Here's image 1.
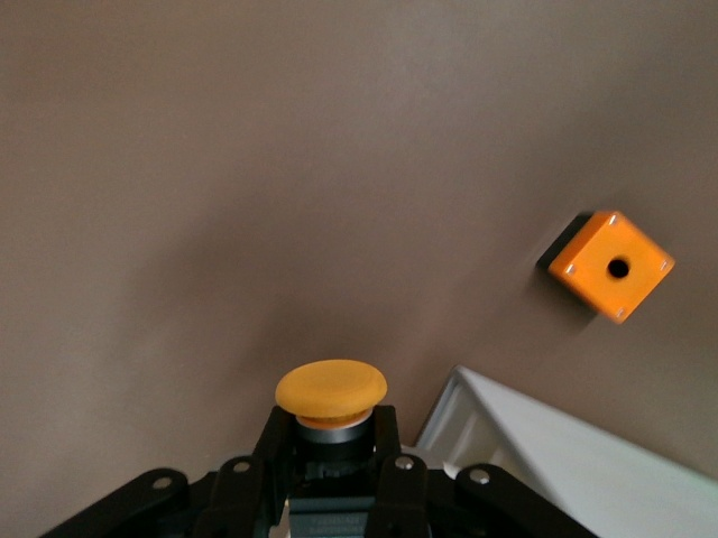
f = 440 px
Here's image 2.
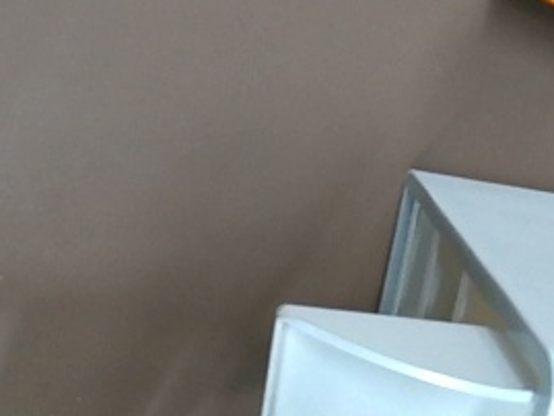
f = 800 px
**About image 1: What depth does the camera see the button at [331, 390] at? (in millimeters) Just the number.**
153

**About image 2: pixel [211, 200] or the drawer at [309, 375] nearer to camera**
drawer at [309, 375]

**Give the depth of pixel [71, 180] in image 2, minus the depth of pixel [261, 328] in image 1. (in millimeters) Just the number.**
84

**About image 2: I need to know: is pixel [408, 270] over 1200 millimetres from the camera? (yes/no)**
No

